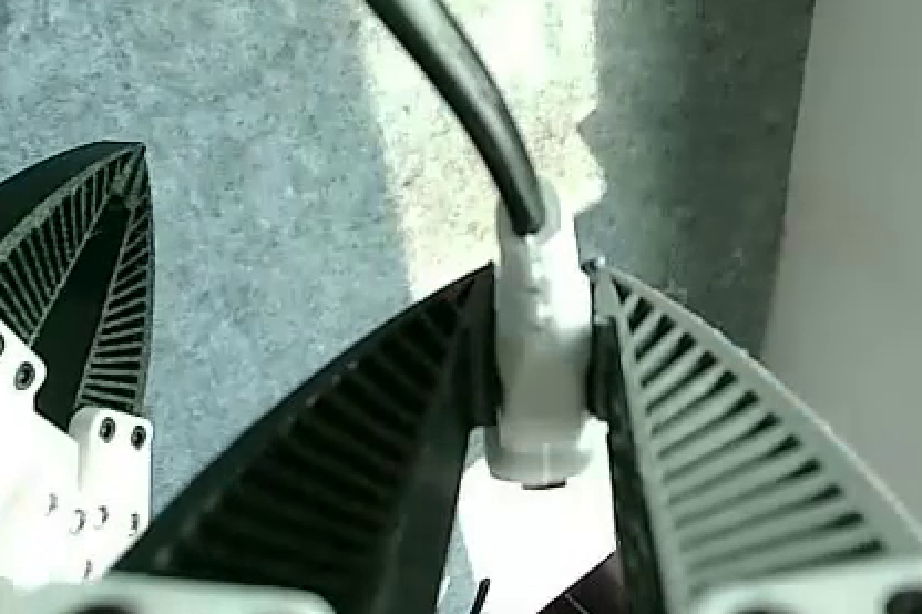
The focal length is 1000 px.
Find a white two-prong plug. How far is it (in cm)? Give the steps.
Position in the image: (537, 338)
Edge pixels: (494, 330), (590, 334)
Size in the image = sqrt((590 - 494)^2 + (334 - 330)^2) = 96 px
Physical size ≈ 1.1 cm
Depth = focal length * physical size / size in the image = 1000 * 1.1 / 96 = 11.5 cm
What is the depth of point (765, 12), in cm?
45.9
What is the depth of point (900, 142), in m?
0.476
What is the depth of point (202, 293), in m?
0.336
